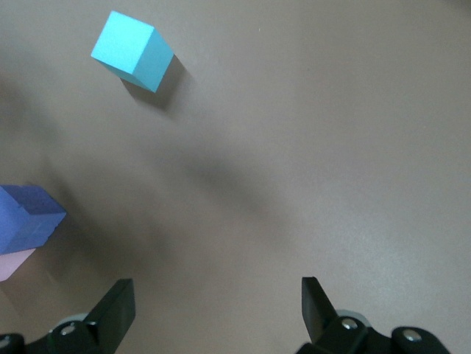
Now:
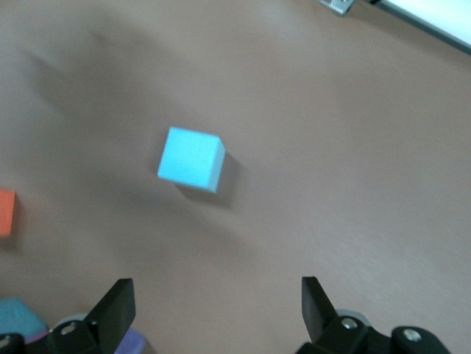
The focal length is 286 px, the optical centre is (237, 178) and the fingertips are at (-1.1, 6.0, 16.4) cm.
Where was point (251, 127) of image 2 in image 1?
[203, 34]
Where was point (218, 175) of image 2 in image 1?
[161, 76]
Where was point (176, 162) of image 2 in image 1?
[110, 45]
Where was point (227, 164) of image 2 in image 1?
[173, 67]
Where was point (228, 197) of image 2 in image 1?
[168, 100]
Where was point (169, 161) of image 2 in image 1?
[104, 42]
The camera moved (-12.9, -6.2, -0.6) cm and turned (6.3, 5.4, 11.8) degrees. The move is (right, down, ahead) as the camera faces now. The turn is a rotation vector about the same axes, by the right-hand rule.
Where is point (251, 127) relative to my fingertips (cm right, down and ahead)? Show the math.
Match in image 1: (203, 34)
Lens distortion: small
Corrected for the turn = (203, 34) rotated by (-6.3, -5.4, -11.8) degrees = (153, 81)
Disparity in x = 153 − 251 = -98 px
Pixels from centre = 153 − 237 = -84 px
Depth = (focal length × move right − pixels from centre × move ahead) / disparity = (286 × (-12.9) − (-84) × (-0.6)) / (-98) = (-3689.4 − 50.4) / (-98) = -3739.8 / (-98) = 38.2 cm
Right of the camera = (x − centre x) × depth / focal length = (251 − 237) × 38.2 / 286 = 1.9 cm
Down from the camera = (y − centre y) × depth / focal length = (127 − 178) × 38.2 / 286 = -6.8 cm
From the fingertips = (right, down, depth) − fingertips = (1.9, -6.8, 38.2) − (-1.1, 6.0, 16.4) = (3.0, -12.8, 21.8) cm
Would closing now pinch that exact spot? no
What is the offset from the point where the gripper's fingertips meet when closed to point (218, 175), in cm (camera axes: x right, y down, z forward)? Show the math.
Match in image 1: (161, 76)
Lens distortion: small
Corrected for the turn = (161, 76) rotated by (-6.3, -5.4, -11.8) degrees = (118, 128)
Disparity in x = 118 − 218 = -100 px
Pixels from centre = 118 − 237 = -119 px
Depth = (focal length × move right − pixels from centre × move ahead) / disparity = (286 × (-12.9) − (-119) × (-0.6)) / (-100) = (-3689.4 − 71.4) / (-100) = -3760.8 / (-100) = 37.6 cm
Right of the camera = (x − centre x) × depth / focal length = (218 − 237) × 37.6 / 286 = -2.5 cm
Down from the camera = (y − centre y) × depth / focal length = (175 − 178) × 37.6 / 286 = -0.4 cm
From the fingertips = (right, down, depth) − fingertips = (-2.5, -0.4, 37.6) − (-1.1, 6.0, 16.4) = (-1.4, -6.4, 21.2) cm
Would closing now pinch that exact spot? no
